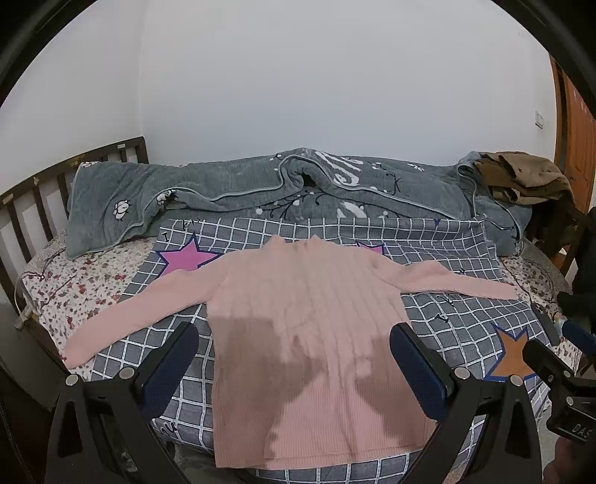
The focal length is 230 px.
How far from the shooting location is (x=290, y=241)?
62.8 centimetres

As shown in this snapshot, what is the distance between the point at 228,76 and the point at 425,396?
118.0 cm

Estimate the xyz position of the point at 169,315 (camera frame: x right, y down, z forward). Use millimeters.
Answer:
(-233, 107, 374)

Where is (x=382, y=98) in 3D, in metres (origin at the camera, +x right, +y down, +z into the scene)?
(0.387, -0.704, 0.769)

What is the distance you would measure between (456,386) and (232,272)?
18.24 inches

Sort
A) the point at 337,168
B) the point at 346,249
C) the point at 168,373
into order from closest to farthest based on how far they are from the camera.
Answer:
the point at 168,373, the point at 346,249, the point at 337,168

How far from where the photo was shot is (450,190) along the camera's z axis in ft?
2.108

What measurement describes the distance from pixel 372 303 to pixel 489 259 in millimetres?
476

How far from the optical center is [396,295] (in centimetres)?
43.0

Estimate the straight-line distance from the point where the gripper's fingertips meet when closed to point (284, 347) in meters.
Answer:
0.222

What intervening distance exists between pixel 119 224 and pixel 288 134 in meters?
0.775

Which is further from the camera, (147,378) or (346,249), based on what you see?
(346,249)

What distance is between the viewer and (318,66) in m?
0.726

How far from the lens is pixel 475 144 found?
0.785 m

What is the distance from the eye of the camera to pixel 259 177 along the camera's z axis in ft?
2.215

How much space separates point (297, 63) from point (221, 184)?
66.5cm

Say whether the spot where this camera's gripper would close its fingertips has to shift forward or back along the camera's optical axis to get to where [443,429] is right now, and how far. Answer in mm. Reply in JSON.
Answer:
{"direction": "back", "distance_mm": 90}

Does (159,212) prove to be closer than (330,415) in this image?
No

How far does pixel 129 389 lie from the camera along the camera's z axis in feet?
0.175

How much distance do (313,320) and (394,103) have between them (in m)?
0.978

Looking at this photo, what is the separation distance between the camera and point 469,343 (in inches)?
11.83

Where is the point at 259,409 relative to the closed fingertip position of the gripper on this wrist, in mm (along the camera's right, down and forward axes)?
(-46, 163, 122)

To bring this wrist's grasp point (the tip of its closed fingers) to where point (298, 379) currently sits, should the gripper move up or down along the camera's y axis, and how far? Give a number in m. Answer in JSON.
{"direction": "down", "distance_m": 0.132}

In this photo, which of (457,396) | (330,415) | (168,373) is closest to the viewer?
(457,396)

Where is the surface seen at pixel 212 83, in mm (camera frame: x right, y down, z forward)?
(-380, -814, 785)

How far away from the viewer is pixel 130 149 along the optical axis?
85.8cm

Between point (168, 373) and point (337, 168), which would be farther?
point (337, 168)
